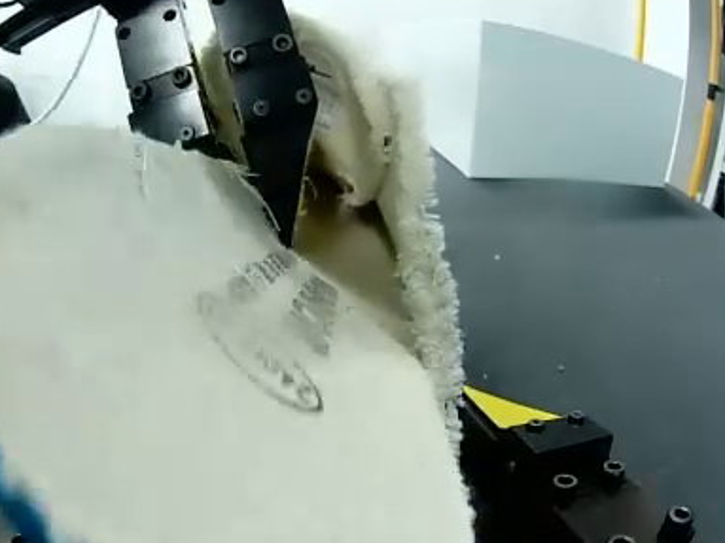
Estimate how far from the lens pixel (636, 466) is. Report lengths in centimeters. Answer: 10.5 centimeters from the camera.
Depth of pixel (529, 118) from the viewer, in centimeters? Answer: It's about 31.9 centimeters away.
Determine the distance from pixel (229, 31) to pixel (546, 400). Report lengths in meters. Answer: About 0.159 meters.
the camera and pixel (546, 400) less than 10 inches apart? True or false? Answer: True.
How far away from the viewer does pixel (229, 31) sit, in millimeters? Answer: 85 millimeters.
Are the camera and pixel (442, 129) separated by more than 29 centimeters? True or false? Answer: True.
